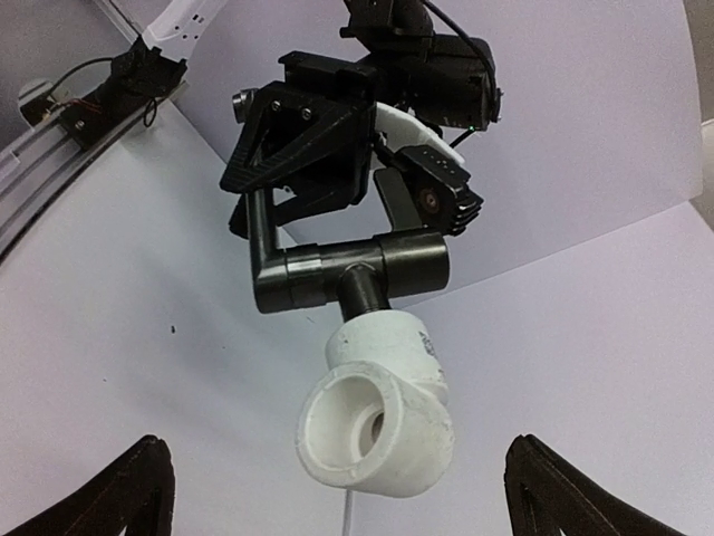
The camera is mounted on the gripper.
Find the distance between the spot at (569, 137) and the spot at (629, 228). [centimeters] 31.3 cm
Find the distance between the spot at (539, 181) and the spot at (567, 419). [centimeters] 48.2 cm
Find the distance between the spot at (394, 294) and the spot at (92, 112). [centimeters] 53.5 cm
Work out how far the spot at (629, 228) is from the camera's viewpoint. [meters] 0.763 m
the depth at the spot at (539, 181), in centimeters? 73.1 cm
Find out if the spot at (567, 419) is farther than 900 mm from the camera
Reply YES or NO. NO
